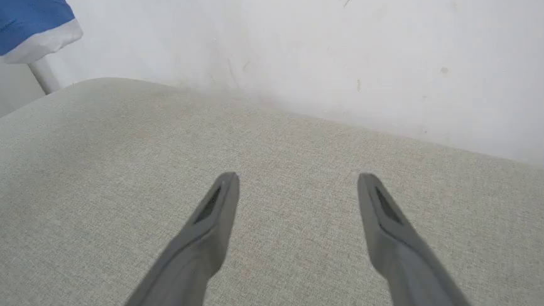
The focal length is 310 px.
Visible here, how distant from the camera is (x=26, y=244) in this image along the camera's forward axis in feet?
0.94

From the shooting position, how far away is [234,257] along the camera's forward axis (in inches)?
9.82

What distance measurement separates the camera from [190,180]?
326 millimetres

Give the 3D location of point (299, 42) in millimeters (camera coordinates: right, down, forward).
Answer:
(48, -188, 520)

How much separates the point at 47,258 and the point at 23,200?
0.10 metres

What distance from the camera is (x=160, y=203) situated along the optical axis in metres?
0.30

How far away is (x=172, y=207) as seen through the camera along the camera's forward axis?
0.30 meters

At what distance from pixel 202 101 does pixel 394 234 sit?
45.0 centimetres

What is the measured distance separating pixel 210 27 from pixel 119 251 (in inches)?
18.15

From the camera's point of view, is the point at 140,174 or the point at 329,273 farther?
the point at 140,174

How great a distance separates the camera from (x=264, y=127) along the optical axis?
1.324 feet

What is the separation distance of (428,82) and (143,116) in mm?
421

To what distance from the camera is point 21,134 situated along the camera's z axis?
1.476ft

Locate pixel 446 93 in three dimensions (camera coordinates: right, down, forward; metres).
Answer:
(0.264, -0.089, 0.444)

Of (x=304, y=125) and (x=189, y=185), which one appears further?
(x=304, y=125)

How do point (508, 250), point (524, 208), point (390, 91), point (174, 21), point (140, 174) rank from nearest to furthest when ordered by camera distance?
point (508, 250) → point (524, 208) → point (140, 174) → point (390, 91) → point (174, 21)

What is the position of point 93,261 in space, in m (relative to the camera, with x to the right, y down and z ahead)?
(-0.143, 0.087, 0.263)

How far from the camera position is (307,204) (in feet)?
0.94

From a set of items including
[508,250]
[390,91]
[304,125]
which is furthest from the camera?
[390,91]

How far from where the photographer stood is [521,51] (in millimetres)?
361

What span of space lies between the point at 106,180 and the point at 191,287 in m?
0.30

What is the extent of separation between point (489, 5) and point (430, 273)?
1.392 ft
